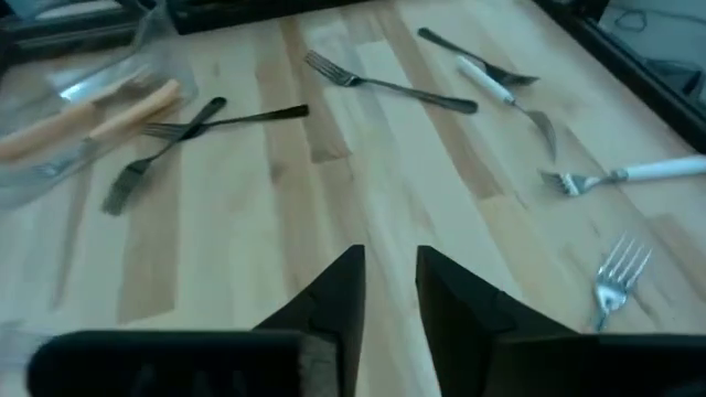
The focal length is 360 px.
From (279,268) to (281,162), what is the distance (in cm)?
11.5

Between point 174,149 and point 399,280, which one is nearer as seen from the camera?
point 399,280

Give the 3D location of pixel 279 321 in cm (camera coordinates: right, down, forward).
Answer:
(-1.3, 2.1, 6.3)

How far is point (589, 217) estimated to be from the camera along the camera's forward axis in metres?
0.303

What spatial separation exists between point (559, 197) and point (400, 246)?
0.492ft

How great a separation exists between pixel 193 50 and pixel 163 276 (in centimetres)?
33.3

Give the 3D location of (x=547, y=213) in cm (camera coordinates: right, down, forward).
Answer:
(16.5, 1.1, 30.8)

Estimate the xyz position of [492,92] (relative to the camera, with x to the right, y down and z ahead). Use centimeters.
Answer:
(15.3, -12.1, 40.1)

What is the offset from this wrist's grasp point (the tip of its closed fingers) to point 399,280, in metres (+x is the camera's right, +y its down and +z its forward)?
(0.024, 0.044, 0.172)

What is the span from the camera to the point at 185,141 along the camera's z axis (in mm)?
383

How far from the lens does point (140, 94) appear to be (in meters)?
0.423

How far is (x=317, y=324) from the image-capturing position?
0.201 ft

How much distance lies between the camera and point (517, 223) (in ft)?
0.996

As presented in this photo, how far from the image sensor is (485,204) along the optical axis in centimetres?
31.7

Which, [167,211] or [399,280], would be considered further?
[167,211]

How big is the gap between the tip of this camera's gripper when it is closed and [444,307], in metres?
0.030

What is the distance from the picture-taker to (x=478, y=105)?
1.275 ft

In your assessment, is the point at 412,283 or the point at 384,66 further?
the point at 384,66

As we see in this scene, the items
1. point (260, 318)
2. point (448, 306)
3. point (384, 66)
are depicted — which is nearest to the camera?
point (448, 306)

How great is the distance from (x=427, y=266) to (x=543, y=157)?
30.7cm

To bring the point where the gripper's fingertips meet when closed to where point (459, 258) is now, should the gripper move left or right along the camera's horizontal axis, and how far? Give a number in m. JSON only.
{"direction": "right", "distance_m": 0.072}

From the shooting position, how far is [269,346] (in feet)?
0.114

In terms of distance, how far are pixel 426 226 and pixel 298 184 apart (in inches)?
4.94

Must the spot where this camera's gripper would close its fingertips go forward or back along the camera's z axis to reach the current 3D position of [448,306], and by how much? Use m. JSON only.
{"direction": "back", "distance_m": 0.031}

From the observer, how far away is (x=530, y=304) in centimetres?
26.4

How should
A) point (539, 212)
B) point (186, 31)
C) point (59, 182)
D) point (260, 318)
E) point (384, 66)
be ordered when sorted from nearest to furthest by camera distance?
point (260, 318) → point (539, 212) → point (59, 182) → point (384, 66) → point (186, 31)

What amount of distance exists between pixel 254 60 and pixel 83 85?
0.217m
